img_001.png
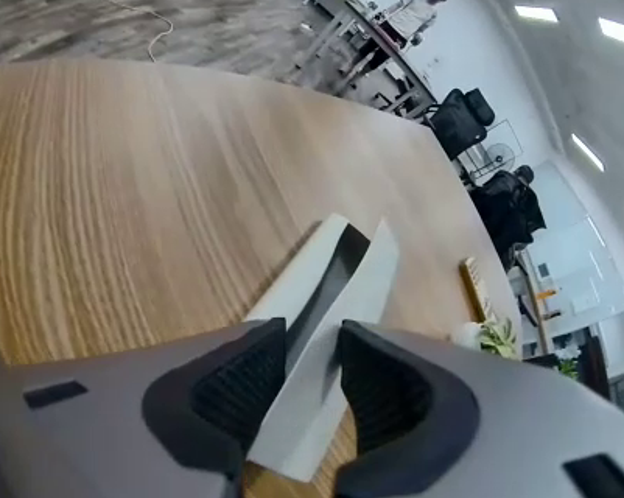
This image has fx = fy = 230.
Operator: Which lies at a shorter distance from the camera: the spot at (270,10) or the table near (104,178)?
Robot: The table near (104,178)
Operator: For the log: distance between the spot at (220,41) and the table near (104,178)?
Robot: 2.06 m
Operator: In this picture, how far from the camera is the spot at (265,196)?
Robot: 0.18 m
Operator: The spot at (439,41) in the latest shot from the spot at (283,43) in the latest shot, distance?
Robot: 3.59 m
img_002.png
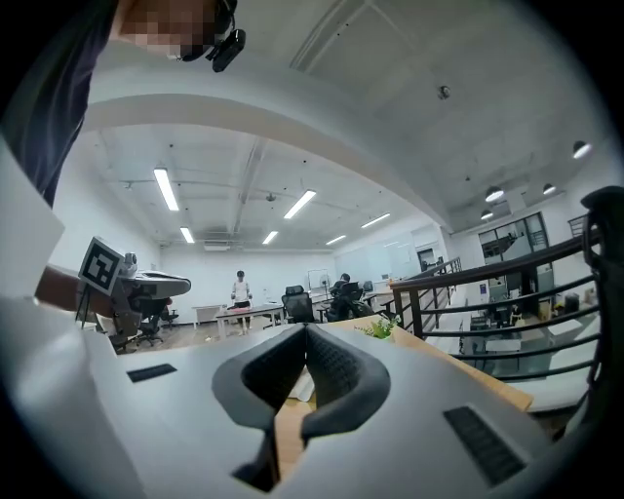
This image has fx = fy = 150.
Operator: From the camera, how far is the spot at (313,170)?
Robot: 3.11 m
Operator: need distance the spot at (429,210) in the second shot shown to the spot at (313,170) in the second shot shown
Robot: 2.74 m
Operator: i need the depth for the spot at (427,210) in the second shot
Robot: 2.58 m
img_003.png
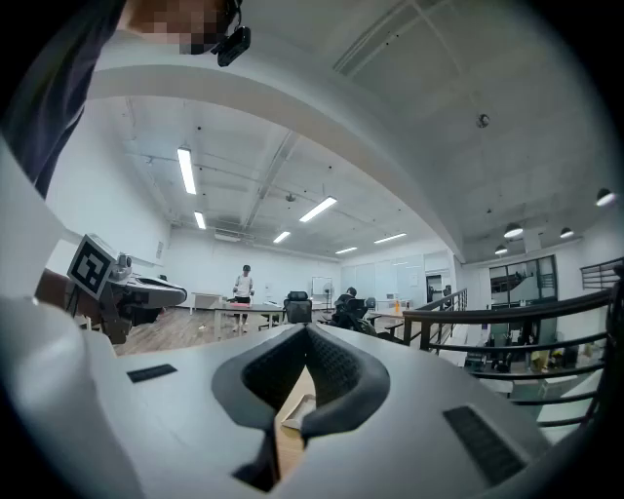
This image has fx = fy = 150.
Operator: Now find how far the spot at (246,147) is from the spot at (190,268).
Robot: 4.65 m
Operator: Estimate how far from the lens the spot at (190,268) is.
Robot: 4.45 m
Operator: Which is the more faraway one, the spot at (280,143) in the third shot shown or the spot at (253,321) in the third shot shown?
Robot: The spot at (253,321) in the third shot shown
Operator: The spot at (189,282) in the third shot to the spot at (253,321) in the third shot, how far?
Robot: 2.81 m
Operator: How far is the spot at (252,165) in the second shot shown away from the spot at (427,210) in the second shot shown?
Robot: 3.65 m
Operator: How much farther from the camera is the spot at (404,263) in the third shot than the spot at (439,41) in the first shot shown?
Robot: 1.68 m
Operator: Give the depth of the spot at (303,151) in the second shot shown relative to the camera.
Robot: 2.55 m
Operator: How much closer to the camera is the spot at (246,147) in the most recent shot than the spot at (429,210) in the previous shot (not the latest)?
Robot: 0.51 m
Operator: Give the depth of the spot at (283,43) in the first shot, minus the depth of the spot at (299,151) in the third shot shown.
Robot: -0.51 m
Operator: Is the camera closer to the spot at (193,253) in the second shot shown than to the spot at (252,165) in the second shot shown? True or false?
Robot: False
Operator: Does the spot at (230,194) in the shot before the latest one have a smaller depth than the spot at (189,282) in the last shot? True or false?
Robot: True
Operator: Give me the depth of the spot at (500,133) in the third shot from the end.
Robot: 3.96 m
